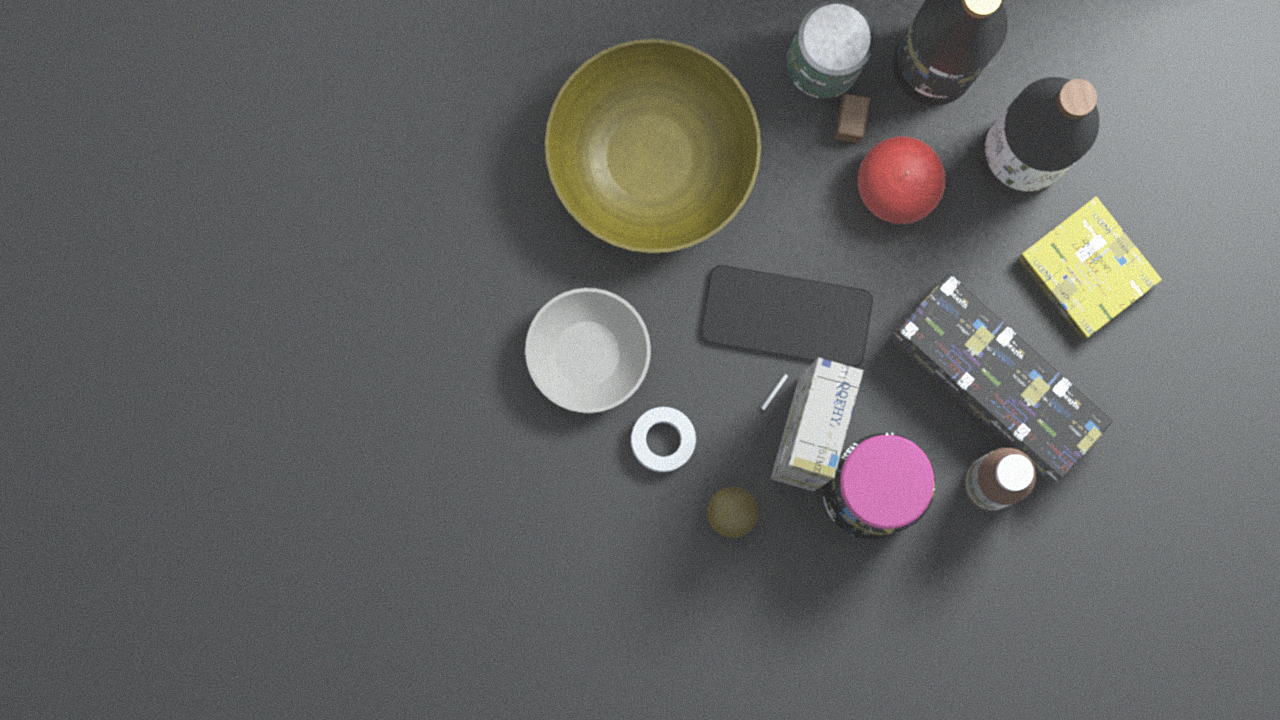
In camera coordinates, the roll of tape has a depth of three hundred nine centimetres.
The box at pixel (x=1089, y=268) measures nine centimetres across.
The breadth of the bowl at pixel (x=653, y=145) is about nineteen centimetres.
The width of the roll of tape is six centimetres.
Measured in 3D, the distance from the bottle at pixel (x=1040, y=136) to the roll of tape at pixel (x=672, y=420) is forty-two centimetres.
